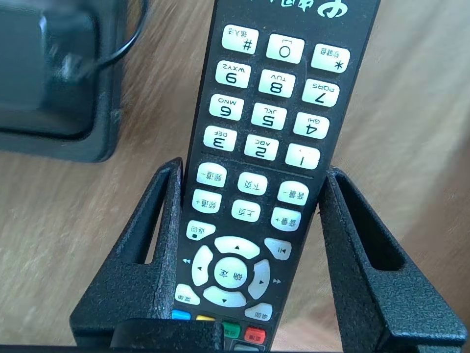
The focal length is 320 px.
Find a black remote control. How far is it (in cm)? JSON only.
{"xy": [286, 47], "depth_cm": 10.1}
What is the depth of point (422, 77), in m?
0.149
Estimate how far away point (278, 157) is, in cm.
11.0
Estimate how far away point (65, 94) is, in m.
0.144
